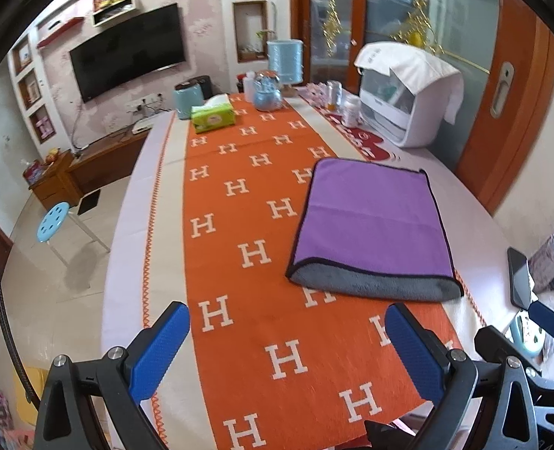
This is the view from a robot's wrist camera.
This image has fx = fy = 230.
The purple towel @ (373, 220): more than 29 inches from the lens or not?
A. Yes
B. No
B.
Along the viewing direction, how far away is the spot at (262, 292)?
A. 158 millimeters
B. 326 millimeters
B.
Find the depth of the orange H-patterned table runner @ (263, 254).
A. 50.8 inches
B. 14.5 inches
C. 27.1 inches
B.
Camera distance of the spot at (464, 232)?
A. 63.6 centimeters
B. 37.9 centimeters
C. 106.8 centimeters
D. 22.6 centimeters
B.
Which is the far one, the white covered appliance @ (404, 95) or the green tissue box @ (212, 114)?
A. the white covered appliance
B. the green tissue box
B.
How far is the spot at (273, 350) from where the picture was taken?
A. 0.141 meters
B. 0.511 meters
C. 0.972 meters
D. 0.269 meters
D.
